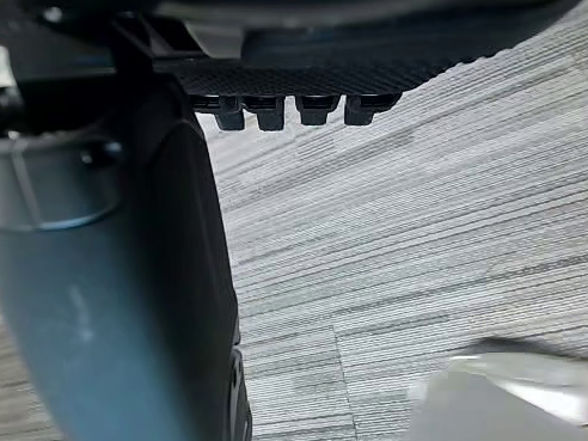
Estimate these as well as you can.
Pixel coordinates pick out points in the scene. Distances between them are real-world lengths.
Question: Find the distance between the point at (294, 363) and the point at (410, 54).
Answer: Around 66.6 centimetres.

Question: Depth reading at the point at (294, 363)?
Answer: Around 66.1 centimetres.

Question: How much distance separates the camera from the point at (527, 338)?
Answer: Around 50.8 centimetres.

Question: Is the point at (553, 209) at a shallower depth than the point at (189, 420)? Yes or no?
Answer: No.

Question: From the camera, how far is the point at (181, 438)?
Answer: Around 6.8 centimetres.

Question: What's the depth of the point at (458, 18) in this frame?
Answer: Around 5.1 centimetres.

